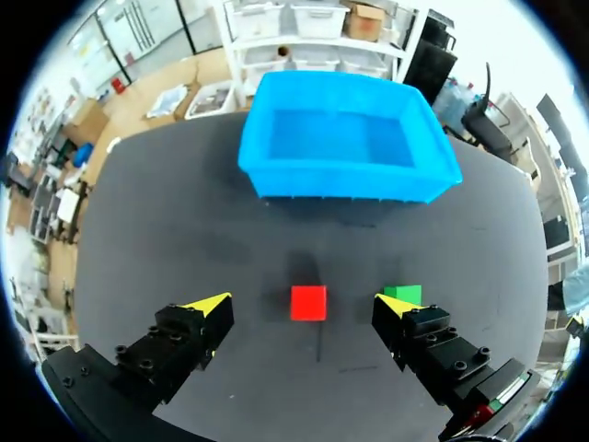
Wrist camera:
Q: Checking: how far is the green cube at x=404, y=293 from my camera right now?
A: The green cube at x=404, y=293 sits about 16.1 cm away.
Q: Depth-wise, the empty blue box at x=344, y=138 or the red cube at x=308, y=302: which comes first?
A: The red cube is in front.
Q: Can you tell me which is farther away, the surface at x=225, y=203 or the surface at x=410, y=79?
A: That would be the surface at x=410, y=79.
